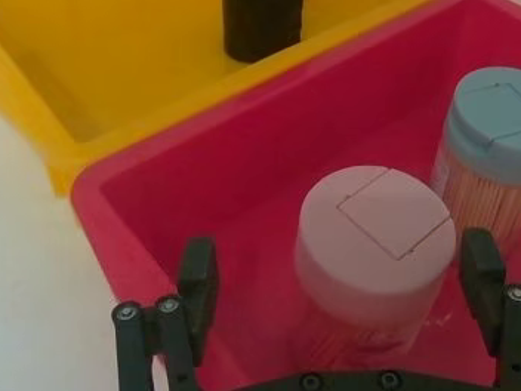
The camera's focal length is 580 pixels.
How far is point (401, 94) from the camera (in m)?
0.31
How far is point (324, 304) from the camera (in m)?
0.17
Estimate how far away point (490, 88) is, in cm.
22.9
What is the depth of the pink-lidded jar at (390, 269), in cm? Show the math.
Physical span ≈ 4.5 cm
Endpoints: (294, 266), (445, 271)
Span in the image = √((445 - 294)² + (271 - 266)²) = 151 px
Depth = focal length · physical span / span in the image = 580 · 4.5 / 151 = 17.3 cm
